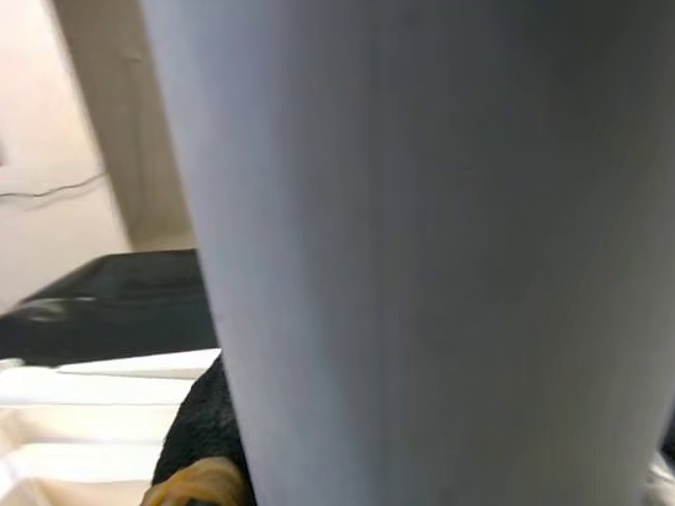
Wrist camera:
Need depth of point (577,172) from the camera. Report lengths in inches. 1.8 inches
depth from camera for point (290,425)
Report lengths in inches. 2.5 inches
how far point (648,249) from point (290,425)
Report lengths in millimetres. 46 millimetres
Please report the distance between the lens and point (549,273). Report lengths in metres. 0.049 metres
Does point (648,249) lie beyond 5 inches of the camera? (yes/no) no
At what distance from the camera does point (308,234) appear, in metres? 0.052 metres
